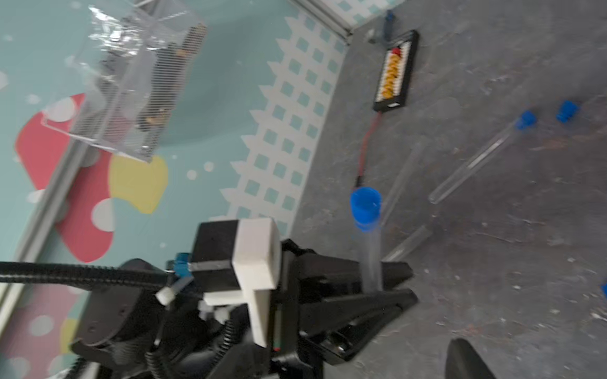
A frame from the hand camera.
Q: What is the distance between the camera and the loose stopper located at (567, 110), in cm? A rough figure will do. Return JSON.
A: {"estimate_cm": 35}
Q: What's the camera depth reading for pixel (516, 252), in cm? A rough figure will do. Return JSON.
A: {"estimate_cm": 36}
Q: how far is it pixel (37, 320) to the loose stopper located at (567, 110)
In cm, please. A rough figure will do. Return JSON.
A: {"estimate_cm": 84}
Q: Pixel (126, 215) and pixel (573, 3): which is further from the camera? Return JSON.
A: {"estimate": "pixel (126, 215)"}
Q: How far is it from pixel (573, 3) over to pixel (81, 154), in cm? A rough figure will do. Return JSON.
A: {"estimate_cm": 78}
